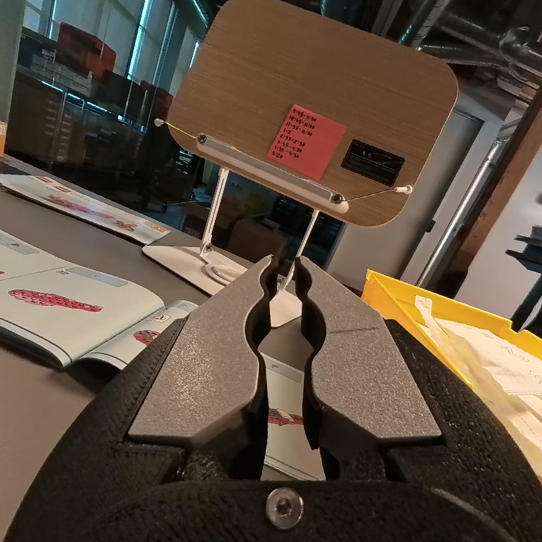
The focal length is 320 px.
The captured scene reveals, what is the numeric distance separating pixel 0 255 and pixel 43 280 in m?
0.058

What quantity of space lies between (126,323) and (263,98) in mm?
339

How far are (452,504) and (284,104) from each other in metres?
0.459

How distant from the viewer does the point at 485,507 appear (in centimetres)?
5.0

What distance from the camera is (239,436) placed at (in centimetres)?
6.9

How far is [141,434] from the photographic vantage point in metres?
0.065

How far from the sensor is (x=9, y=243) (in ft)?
1.051

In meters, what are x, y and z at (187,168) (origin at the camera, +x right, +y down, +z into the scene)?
(-1.197, -1.473, 4.773)

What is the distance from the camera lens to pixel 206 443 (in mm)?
63

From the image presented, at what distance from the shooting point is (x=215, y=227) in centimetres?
304.3

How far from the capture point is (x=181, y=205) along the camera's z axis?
14.862ft

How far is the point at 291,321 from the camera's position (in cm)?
42.1

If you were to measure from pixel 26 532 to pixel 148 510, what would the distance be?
2.0cm

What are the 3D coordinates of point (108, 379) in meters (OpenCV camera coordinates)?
(-0.104, 0.070, 0.207)

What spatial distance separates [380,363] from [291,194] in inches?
13.88

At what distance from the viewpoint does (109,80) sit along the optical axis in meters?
3.899

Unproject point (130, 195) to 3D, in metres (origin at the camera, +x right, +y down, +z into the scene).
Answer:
(-1.690, -0.905, 4.011)
